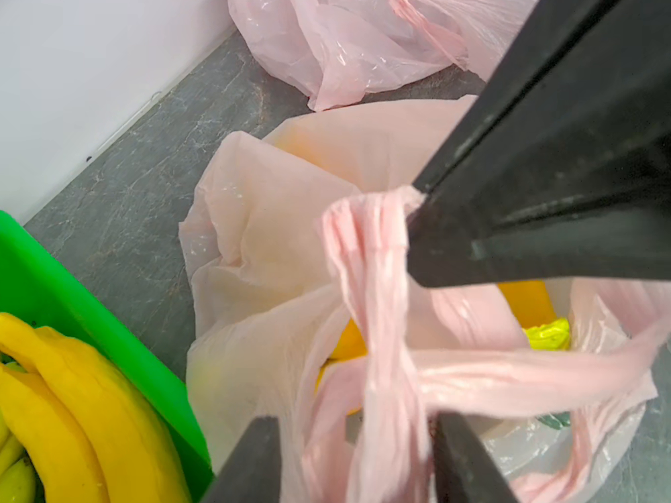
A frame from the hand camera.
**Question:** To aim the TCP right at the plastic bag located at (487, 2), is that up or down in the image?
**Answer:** Up.

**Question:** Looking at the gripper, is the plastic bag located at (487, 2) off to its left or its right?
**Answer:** Right.

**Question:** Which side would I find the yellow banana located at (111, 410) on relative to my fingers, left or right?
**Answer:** Left.

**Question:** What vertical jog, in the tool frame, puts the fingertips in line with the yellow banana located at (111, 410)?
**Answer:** 130 mm down.

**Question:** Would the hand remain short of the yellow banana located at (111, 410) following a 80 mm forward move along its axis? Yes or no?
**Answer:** Yes.

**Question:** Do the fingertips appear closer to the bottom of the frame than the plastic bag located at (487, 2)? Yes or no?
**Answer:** Yes.

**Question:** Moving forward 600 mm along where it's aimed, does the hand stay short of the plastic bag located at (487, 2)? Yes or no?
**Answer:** No.

